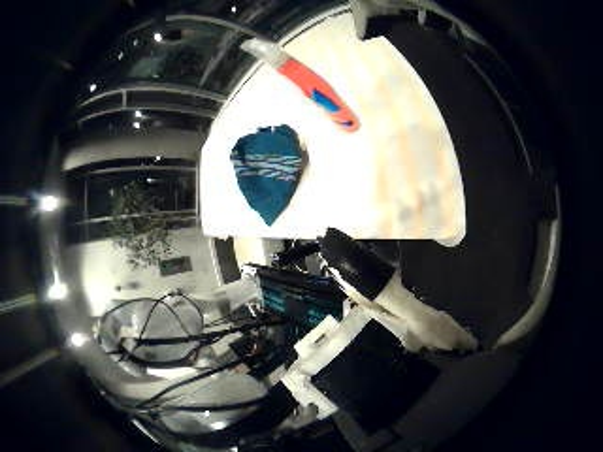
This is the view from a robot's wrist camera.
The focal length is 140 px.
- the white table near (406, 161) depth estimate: 21.5 centimeters
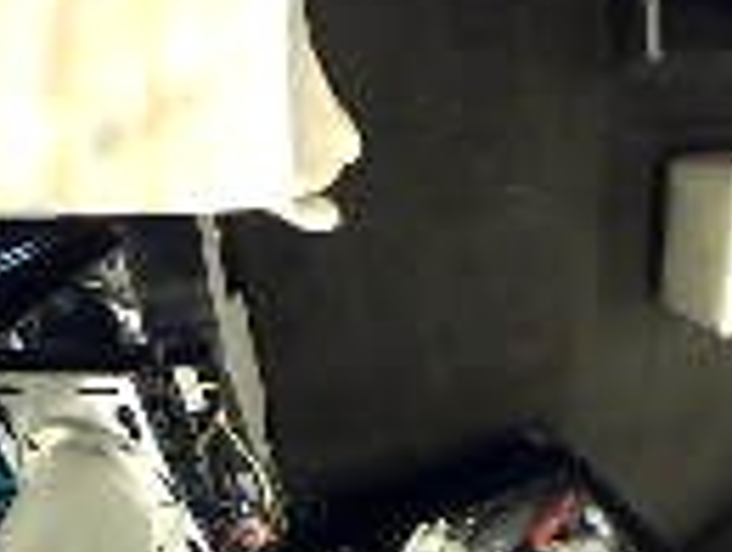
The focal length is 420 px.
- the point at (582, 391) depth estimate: 117.5 centimeters
